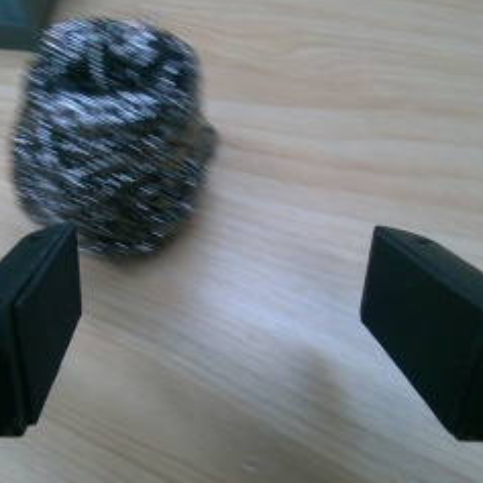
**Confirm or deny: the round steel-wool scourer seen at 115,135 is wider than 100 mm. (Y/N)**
N

